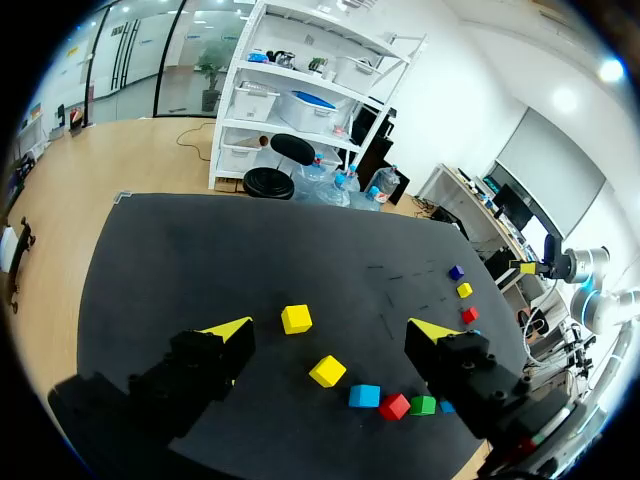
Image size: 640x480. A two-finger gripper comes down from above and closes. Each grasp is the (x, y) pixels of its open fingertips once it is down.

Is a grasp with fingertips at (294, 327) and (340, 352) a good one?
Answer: No

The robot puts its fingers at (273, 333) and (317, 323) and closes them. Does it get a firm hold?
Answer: Yes

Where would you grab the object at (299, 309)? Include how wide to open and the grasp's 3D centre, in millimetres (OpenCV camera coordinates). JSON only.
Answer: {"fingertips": [[271, 307], [316, 336]], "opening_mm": 73, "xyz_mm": [-48, 106, 272]}

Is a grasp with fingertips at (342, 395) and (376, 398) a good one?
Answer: Yes

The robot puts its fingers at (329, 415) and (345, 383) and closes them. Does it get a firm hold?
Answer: No

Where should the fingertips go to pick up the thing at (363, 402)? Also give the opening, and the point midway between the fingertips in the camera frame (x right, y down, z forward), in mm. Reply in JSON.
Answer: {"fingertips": [[355, 413], [362, 381]], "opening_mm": 51, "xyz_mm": [40, 206, 227]}

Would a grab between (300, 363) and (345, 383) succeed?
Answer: Yes

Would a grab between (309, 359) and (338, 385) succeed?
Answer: Yes

